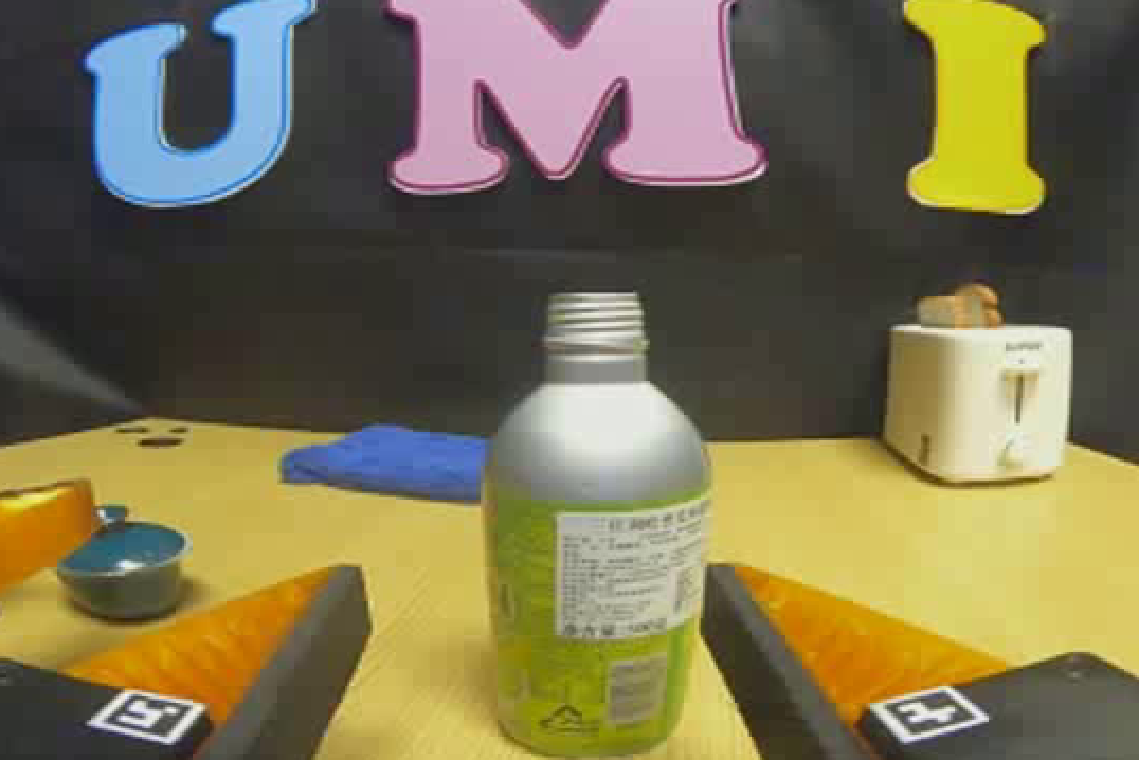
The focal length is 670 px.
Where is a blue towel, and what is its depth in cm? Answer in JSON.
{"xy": [413, 464], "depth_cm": 54.9}
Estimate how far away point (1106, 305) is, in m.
0.566
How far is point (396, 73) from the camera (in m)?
0.637
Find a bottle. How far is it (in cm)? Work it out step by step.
Location: (591, 454)
Edge pixels: (485, 525), (708, 525)
Apparent size = 708 − 485 = 223 px
Physical size ≈ 6.0 cm
Distance = focal length × physical size / apparent size = 670 × 6.0 / 223 = 18.0 cm
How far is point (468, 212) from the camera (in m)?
0.652
